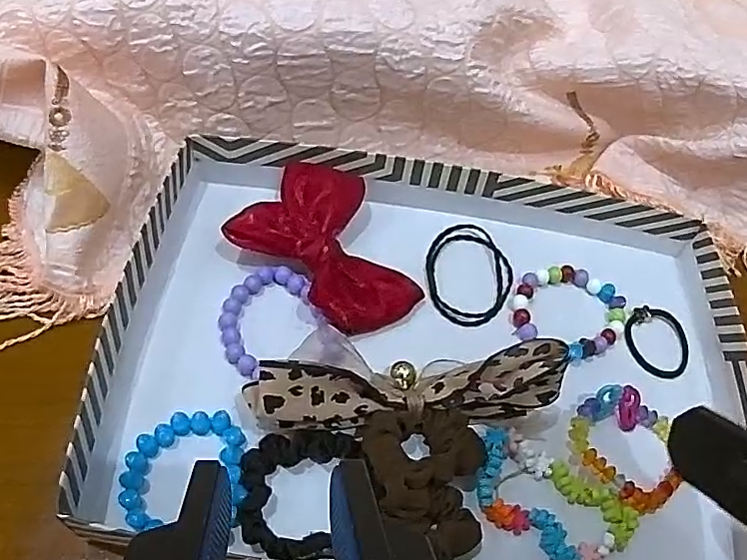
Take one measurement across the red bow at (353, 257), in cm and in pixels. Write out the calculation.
Physical size ≈ 9.2 cm
Endpoints: (280, 197), (413, 307)
Apparent size = √((413 − 280)² + (307 − 197)²) = 173 px
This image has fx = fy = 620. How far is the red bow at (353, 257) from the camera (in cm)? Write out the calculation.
Distance = focal length × physical size / apparent size = 620 × 9.2 / 173 = 33.0 cm
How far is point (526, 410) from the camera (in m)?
0.272
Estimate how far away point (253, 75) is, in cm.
32.8
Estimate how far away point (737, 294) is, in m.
0.338
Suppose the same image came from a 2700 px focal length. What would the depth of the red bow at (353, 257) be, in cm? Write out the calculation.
Distance = focal length × physical size / apparent size = 2700 × 9.2 / 173 = 143.6 cm
